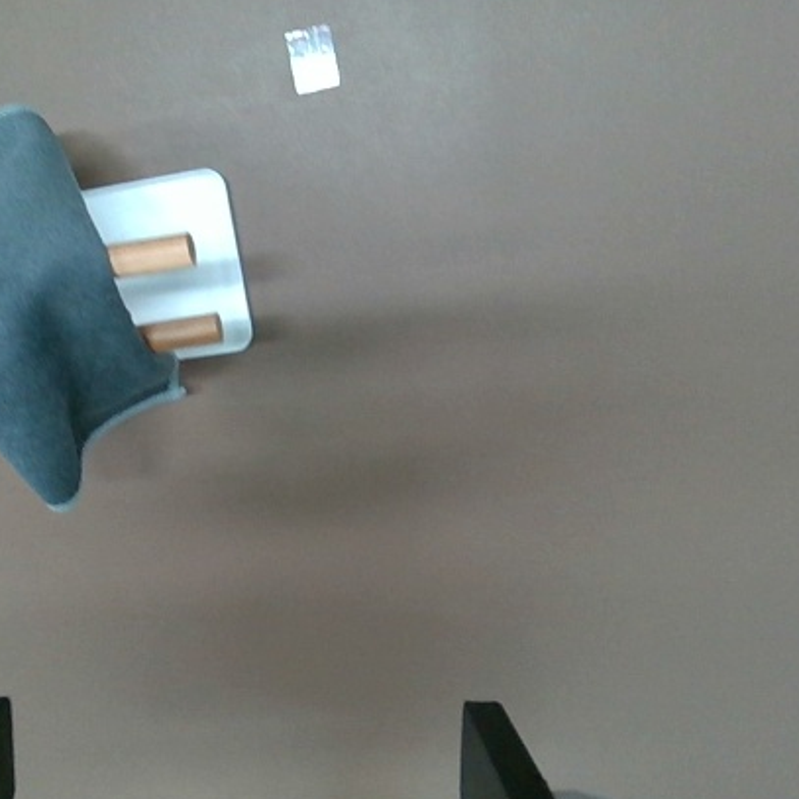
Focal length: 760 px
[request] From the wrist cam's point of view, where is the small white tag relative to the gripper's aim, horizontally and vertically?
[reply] right by 2.2 centimetres, up by 24.7 centimetres
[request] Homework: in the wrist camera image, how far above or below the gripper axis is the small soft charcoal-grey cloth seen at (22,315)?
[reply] up by 9.5 centimetres
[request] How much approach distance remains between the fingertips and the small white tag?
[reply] 27.1 centimetres
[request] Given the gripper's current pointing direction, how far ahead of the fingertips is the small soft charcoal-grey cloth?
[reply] 16.6 centimetres
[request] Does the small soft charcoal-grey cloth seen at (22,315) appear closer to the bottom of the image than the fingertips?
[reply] no
